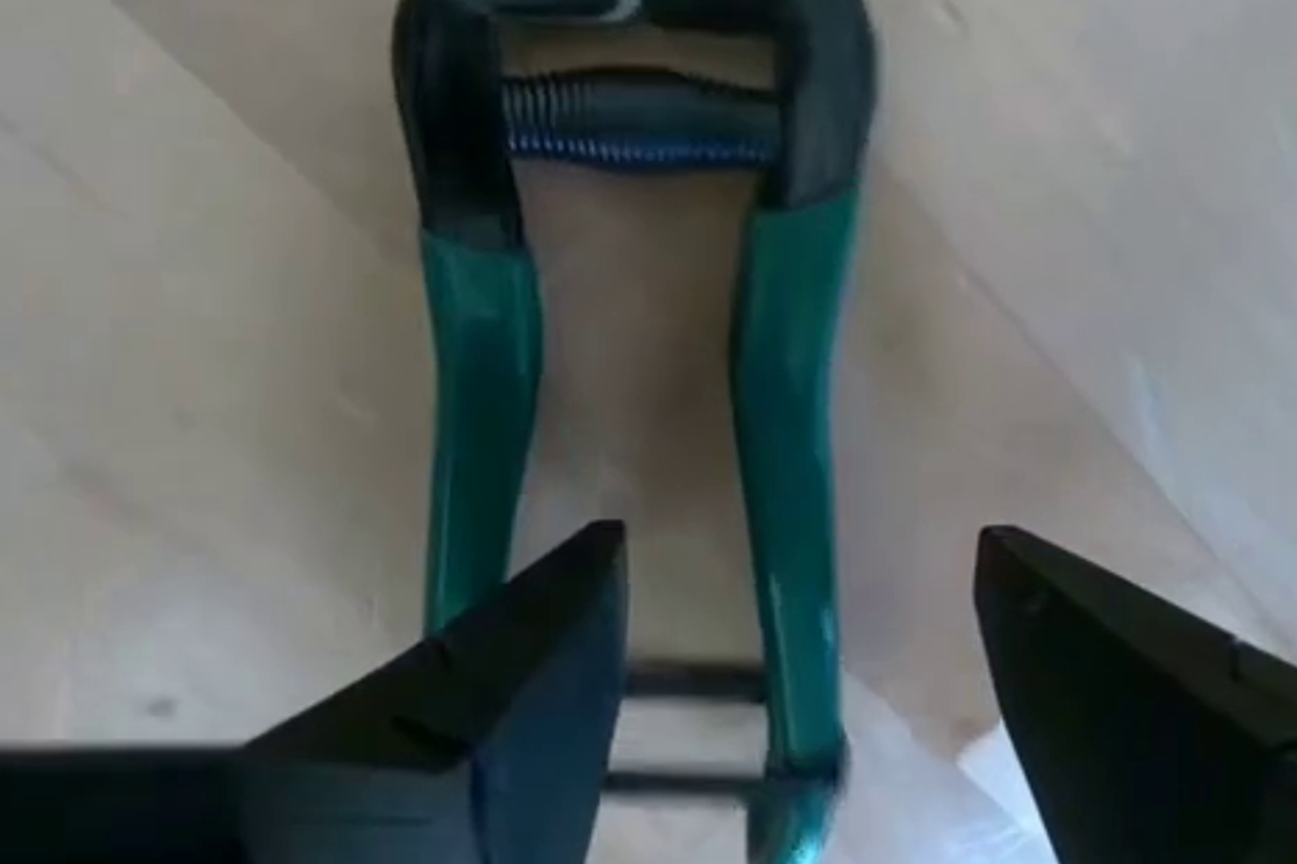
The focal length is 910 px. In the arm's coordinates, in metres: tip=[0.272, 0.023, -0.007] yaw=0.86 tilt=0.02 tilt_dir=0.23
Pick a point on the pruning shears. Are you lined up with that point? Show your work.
Pruning shears: at (792, 362)
Where the gripper would land: (817, 563)
Gap right in the picture ~ -0.004 m
Gap up in the picture ~ 0.026 m
Picture right, in the arm's axes = (cos(yaw), sin(yaw)) = (cos(0.86), sin(0.86)) = (0.652, 0.758)
Picture up, in the arm's axes = (-sin(yaw), cos(yaw)) = (-0.758, 0.652)
Move = gap right * picture right + gap up * picture up = -0.004 * (0.652, 0.758) + 0.026 * (-0.758, 0.652) = (-0.022, 0.014) m
Target = tip + move = (0.272, 0.023) + (-0.022, 0.014) = (0.250, 0.037) m
Length of the move = sqrt((-0.022)**2 + 0.014**2) = 0.026 m
Lined up (within 0.02 m)? 0.026 >= 0.02, so no
